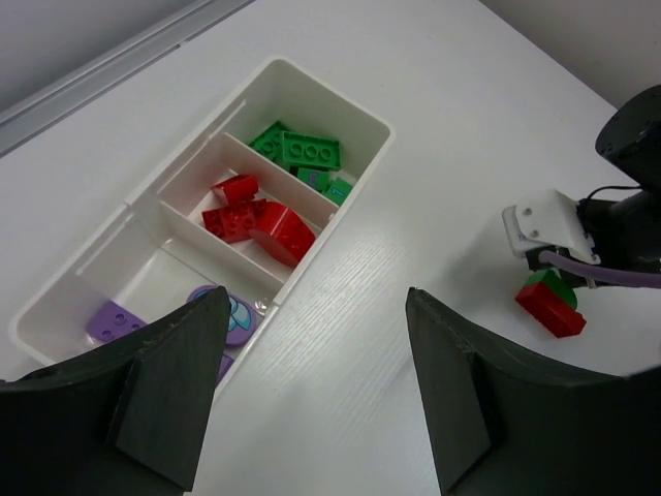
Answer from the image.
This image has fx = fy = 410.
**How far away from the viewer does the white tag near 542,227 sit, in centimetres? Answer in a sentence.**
The distance between the lens and the white tag near 542,227 is 31.2 cm.

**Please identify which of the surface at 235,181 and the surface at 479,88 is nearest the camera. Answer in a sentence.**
Out of the surface at 235,181 and the surface at 479,88, closest to the camera is the surface at 235,181.

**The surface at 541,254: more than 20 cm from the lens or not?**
Yes

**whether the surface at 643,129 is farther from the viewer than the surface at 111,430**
Yes

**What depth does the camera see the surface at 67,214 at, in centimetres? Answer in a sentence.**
Looking through the camera, the surface at 67,214 is about 38.3 cm away.

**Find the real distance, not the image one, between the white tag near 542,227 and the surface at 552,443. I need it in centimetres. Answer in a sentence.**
The white tag near 542,227 and the surface at 552,443 sit about 29.1 cm from each other.

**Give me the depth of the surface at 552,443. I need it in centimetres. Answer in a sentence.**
The camera sees the surface at 552,443 at a depth of 5.6 cm.

